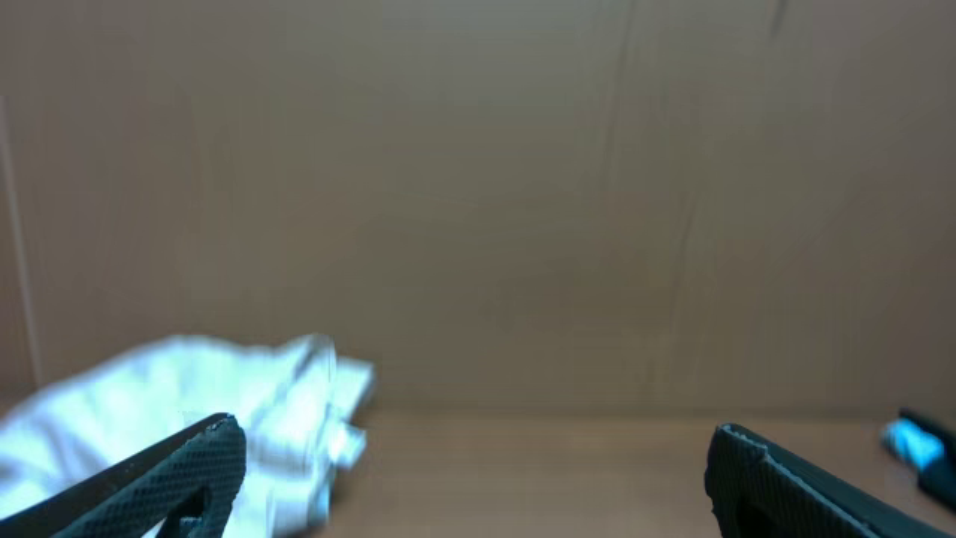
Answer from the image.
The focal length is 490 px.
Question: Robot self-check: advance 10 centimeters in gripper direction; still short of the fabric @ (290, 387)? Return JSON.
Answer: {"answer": true}

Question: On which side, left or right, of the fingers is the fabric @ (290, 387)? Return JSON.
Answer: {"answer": "left"}

